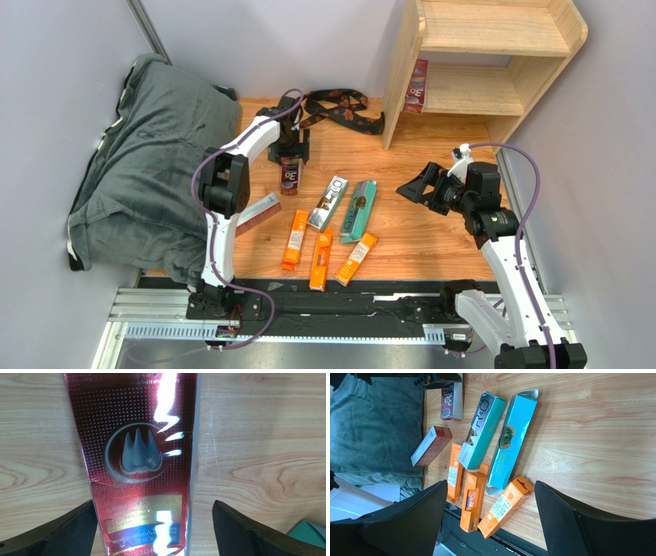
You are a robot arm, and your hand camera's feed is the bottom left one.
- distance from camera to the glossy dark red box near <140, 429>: 0.109 metres
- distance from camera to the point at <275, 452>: 0.168 metres
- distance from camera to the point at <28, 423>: 0.140 metres
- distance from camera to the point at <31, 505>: 0.170 metres
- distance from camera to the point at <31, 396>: 0.132 metres
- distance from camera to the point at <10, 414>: 0.136 metres
